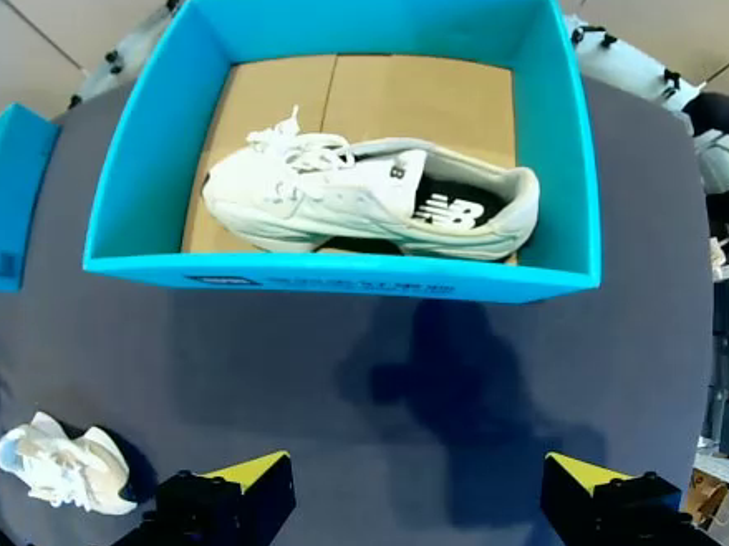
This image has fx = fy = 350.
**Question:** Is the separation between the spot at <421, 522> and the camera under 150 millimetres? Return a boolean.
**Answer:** false

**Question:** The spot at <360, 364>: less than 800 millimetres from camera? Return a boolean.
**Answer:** true

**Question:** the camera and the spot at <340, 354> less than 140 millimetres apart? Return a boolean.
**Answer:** false

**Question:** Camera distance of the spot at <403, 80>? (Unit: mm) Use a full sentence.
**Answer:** The z-distance from the camera to the spot at <403, 80> is 361 millimetres.

